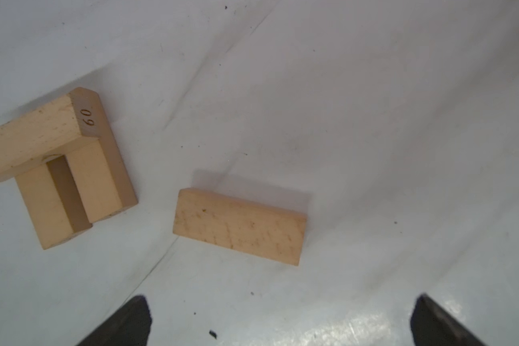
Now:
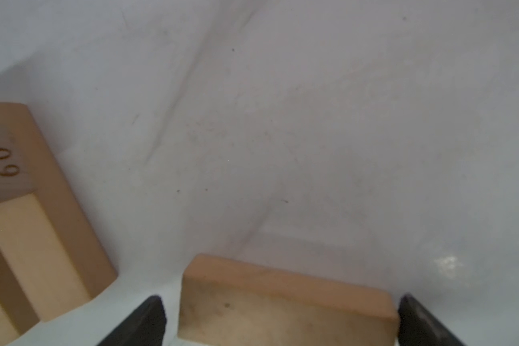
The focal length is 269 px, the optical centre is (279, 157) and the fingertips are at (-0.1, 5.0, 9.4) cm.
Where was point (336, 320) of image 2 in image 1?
[268, 220]
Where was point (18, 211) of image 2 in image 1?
[87, 150]
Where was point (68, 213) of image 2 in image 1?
[114, 156]
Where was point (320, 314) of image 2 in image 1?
[259, 215]
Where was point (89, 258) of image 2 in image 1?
[123, 184]
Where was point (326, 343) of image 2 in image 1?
[262, 236]
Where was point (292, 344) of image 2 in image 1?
[242, 237]
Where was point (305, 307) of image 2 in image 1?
[250, 211]
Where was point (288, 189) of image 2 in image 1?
[247, 146]
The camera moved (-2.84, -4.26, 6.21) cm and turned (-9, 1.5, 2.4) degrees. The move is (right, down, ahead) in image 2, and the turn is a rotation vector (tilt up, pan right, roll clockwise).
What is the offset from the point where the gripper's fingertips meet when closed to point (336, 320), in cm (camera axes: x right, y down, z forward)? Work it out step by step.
Match in image 1: (268, 220)
Lens distortion: small
With the camera's turn undone = (268, 220) rotated by (9, -1.5, -2.4) degrees = (263, 177)
Shift in y = 177 − 320 = -143 px
Pixels from centre = 177 − 157 = 20 px
Depth = (focal length × move down − pixels from centre × move ahead) / shift = (269 × (-4.26) − 20 × 6.21) / (-143) = (-1145.94 − 124.2) / (-143) = -1270.14 / (-143) = 8.9 cm
Right of the camera ≈ 1.9 cm
Down from the camera ≈ 5.1 cm
From the fingertips = (right, down, depth) − fingertips = (1.9, 5.1, 8.9) − (-0.1, 5.0, 9.4) = (2.0, 0.1, -0.5) cm
Between the fingers? yes
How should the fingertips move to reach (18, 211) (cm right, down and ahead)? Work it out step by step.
Match in image 1: (87, 150)
Lens distortion: small
With the camera's turn undone = (87, 150) rotated by (9, -1.5, -2.4) degrees = (72, 115)
Shift in y = 115 − 211 = -96 px
Pixels from centre = 115 − 157 = -42 px
Depth = (focal length × move down − pixels from centre × move ahead) / shift = (269 × (-4.26) − (-42) × 6.21) / (-96) = (-1145.94 − (-260.82)) / (-96) = -885.12 / (-96) = 9.2 cm
Right of the camera = (x − centre x) × depth / focal length = (18 − 279) × 9.2 / 269 = -8.9 cm
Down from the camera = (y − centre y) × depth / focal length = (211 − 157) × 9.2 / 269 = 1.8 cm
From the fingertips = (right, down, depth) − fingertips = (-8.9, 1.8, 9.2) − (-0.1, 5.0, 9.4) = (-8.8, -3.2, -0.2) cm
Between the fingers? no
